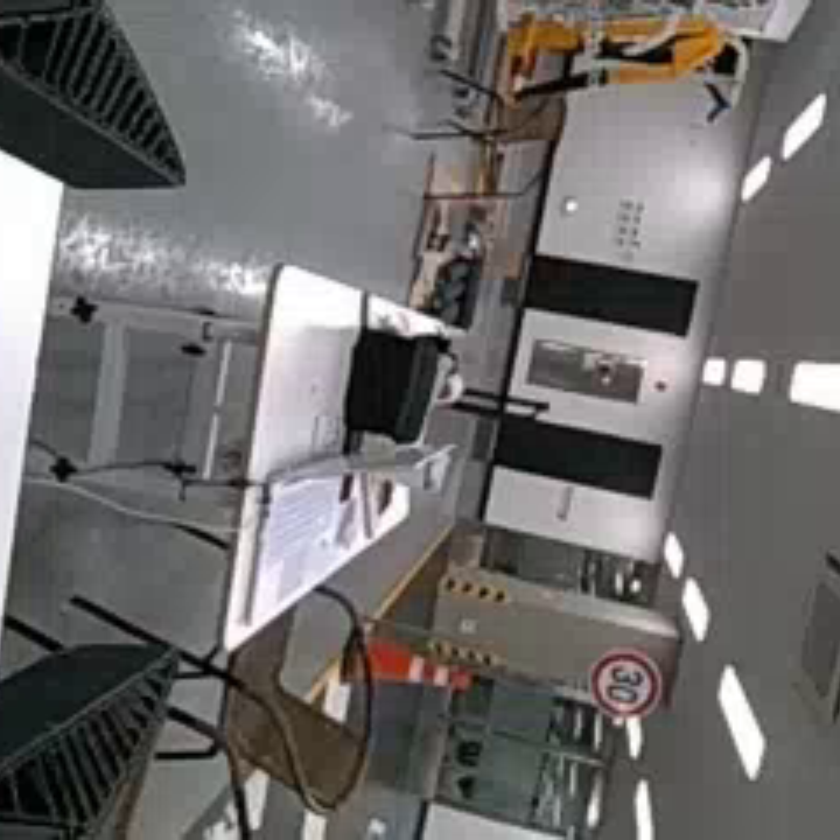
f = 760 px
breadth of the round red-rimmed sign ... 0.42 metres
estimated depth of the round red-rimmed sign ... 4.82 metres
